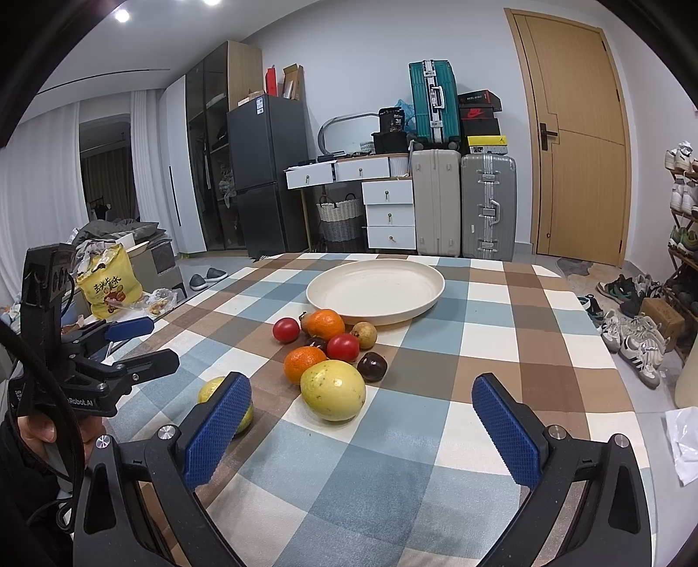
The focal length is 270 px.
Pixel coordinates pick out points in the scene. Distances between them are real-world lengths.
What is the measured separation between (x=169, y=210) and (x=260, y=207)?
71.21 inches

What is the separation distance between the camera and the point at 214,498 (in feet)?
0.437

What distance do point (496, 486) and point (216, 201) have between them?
2981 mm

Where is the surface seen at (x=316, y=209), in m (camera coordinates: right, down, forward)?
(-0.384, -0.779, 2.116)

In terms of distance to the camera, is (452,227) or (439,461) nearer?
(439,461)

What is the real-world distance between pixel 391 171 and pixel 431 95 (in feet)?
1.933

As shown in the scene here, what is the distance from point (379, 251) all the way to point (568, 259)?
1.535 meters

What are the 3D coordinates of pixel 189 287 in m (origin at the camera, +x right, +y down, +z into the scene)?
(-1.418, -0.124, 1.864)

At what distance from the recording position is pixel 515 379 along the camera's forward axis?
0.216 metres

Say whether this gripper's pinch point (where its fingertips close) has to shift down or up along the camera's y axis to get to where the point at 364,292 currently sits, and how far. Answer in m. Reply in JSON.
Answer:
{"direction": "up", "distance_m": 0.053}

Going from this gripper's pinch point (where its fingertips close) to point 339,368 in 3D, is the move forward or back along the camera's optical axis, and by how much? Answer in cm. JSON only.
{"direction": "forward", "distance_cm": 6.5}

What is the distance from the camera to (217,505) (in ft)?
0.422

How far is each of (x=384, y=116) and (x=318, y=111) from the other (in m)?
0.879

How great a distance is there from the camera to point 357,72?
162.5cm

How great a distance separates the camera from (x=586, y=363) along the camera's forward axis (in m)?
0.208

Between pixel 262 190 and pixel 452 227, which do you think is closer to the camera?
pixel 452 227

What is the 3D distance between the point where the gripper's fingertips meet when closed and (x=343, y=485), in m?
0.091

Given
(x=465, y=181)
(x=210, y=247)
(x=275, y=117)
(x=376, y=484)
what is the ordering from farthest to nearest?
(x=210, y=247) > (x=275, y=117) > (x=465, y=181) > (x=376, y=484)

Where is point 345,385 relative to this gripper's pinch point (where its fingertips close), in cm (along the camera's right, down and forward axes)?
(-1.3, 2.3, 5.5)

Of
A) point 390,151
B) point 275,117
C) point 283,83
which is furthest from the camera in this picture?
point 283,83

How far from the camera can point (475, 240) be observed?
1522 millimetres

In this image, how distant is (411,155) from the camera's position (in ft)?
4.833

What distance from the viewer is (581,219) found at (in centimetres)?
149.1

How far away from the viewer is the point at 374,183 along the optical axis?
1.636 meters

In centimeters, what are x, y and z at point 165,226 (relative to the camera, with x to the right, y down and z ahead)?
(-260.0, -101.5, 274.3)

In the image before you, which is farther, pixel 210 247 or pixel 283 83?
pixel 210 247

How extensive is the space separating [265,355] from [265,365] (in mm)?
20
